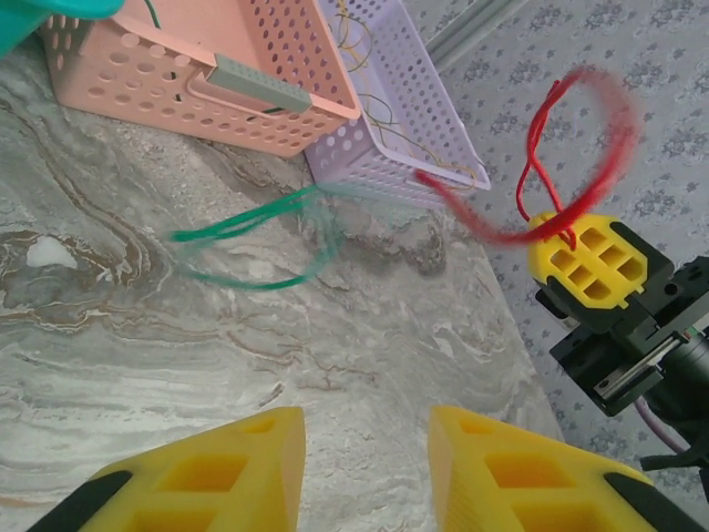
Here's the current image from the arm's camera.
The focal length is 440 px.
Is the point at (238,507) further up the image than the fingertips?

No.

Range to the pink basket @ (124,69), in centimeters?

~23.8 centimeters.

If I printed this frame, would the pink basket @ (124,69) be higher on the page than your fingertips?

Yes.

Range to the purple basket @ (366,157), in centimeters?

~37.6 centimeters.

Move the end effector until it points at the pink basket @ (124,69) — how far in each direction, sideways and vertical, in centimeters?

Left 13.4 centimeters, then up 6.8 centimeters.

